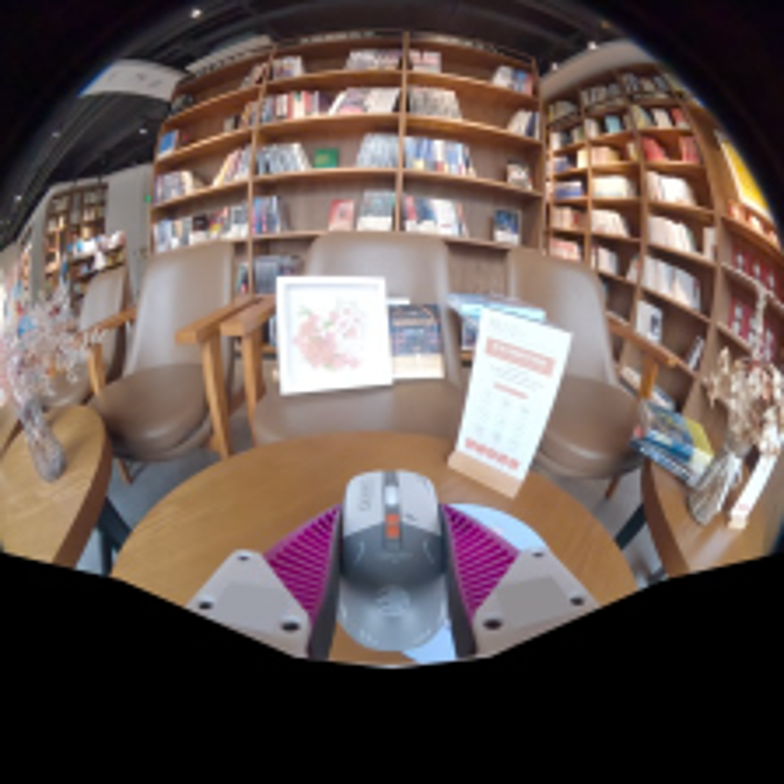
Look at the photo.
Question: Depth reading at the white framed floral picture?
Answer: The camera depth at the white framed floral picture is 29.5 in.

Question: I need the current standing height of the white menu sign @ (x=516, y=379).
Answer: The white menu sign @ (x=516, y=379) stands 8.1 in high.

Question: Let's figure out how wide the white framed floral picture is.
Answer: The physical width of the white framed floral picture comes out to 10.6 in.

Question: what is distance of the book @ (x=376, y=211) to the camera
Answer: The depth of the book @ (x=376, y=211) is 58.2 in.

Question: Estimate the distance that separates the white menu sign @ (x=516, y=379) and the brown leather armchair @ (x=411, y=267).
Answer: Measured in 3D, the distance from the white menu sign @ (x=516, y=379) to the brown leather armchair @ (x=411, y=267) is 26.2 in.

